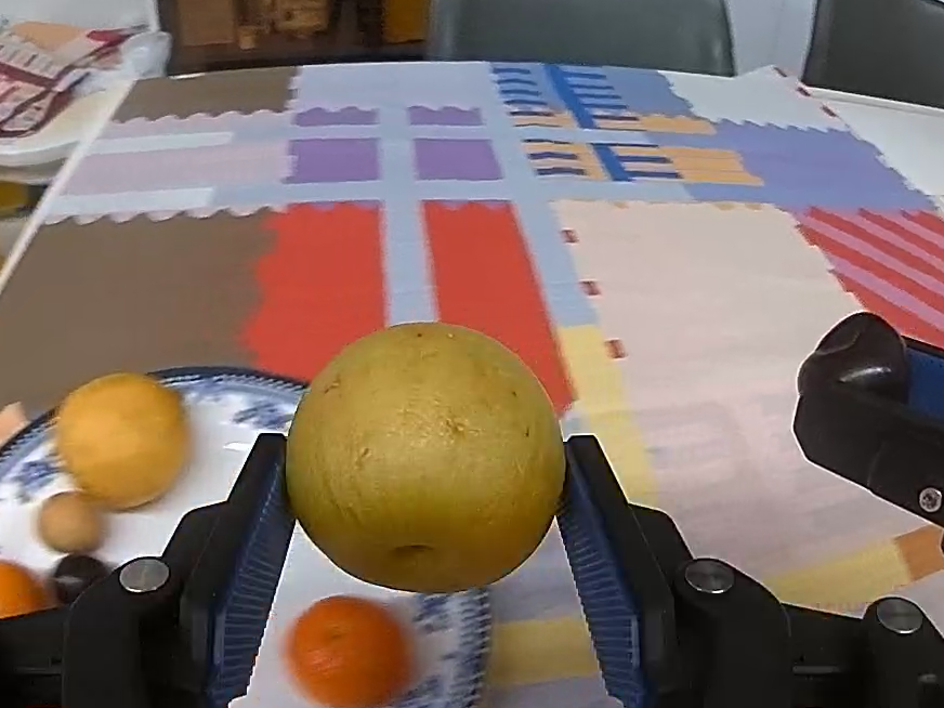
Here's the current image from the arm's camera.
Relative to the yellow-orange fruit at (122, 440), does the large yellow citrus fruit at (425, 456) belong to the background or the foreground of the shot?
the foreground

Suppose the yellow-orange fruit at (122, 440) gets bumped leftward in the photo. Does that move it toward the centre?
no

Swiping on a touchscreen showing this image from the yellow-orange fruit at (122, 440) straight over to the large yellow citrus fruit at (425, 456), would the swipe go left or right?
right

